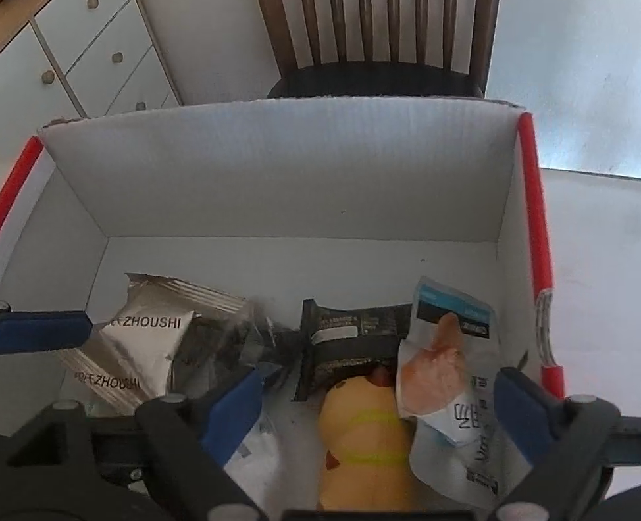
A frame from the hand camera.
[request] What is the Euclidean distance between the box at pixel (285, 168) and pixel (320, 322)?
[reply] approximately 83mm
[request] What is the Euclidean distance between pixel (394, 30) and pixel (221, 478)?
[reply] approximately 945mm
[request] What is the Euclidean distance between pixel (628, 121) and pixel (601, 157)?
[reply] approximately 138mm
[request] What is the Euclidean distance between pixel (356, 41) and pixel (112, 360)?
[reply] approximately 850mm
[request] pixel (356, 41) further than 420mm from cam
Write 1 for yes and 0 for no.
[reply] 1
